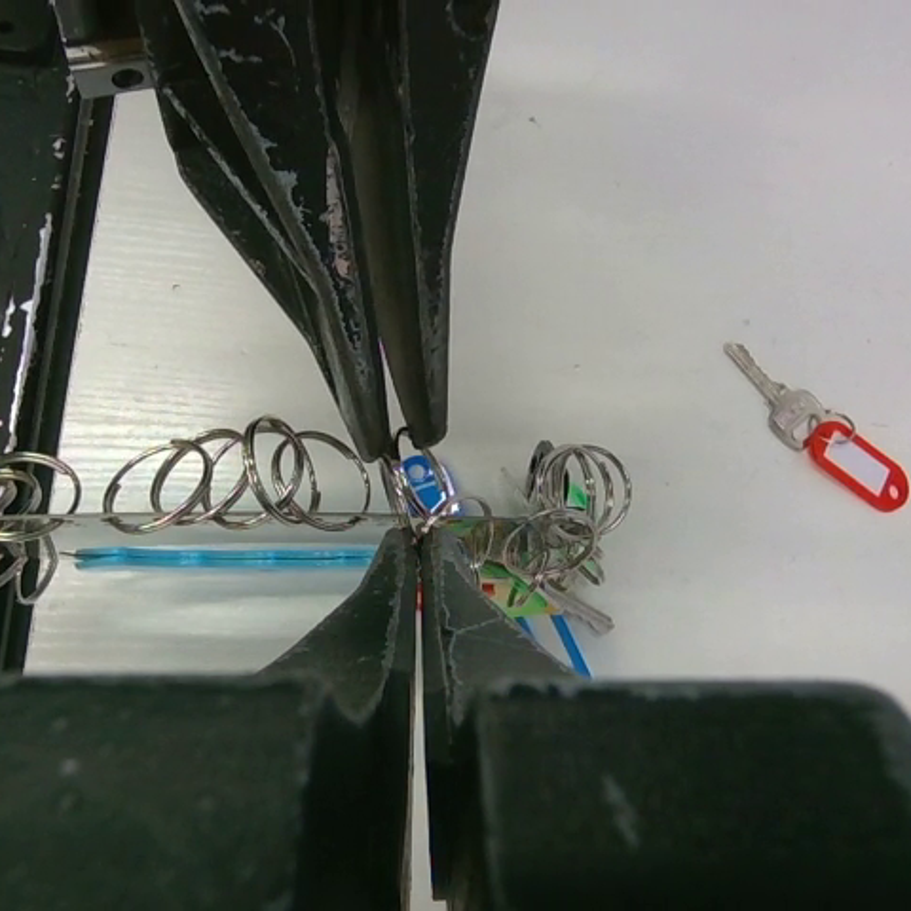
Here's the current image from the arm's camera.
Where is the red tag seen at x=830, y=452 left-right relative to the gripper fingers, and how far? 166 mm right
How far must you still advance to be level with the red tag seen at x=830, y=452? about 110 mm
